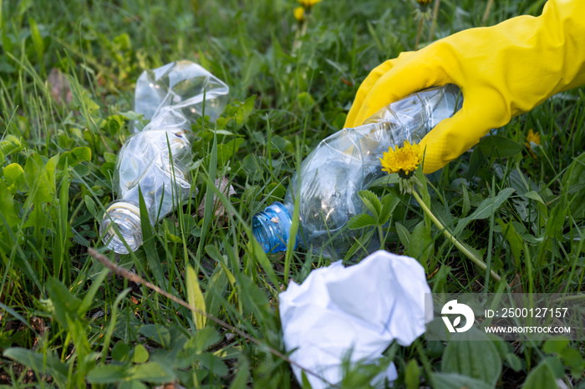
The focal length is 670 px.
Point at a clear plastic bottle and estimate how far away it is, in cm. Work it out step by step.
Pixel: (348, 173)
Endpoints: (266, 251), (451, 84)
Size in the image = √((451 - 266)² + (251 - 84)²) = 249 px
Real size ≈ 17.6 cm
Depth = focal length × real size / size in the image = 670 × 17.6 / 249 = 47.4 cm
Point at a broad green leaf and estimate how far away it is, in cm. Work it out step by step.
Pixel: (195, 298)
Endpoints: (189, 265), (201, 328)
Size in the image = √((201 - 189)² + (328 - 265)²) = 64 px
Real size ≈ 3.5 cm
Depth = focal length × real size / size in the image = 670 × 3.5 / 64 = 36.6 cm
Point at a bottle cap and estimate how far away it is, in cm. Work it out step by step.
Pixel: (124, 225)
Endpoints: (121, 200), (122, 253)
Size in the image = √((122 - 121)² + (253 - 200)²) = 53 px
Real size ≈ 3.2 cm
Depth = focal length × real size / size in the image = 670 × 3.2 / 53 = 40.5 cm
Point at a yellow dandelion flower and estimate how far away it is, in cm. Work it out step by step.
Pixel: (402, 159)
Endpoints: (382, 167), (422, 152)
Size in the image = √((422 - 382)² + (167 - 152)²) = 43 px
Real size ≈ 2.5 cm
Depth = focal length × real size / size in the image = 670 × 2.5 / 43 = 39.0 cm
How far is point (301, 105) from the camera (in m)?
0.565
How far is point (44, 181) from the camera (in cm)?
40.0
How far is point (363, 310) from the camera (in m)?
0.342
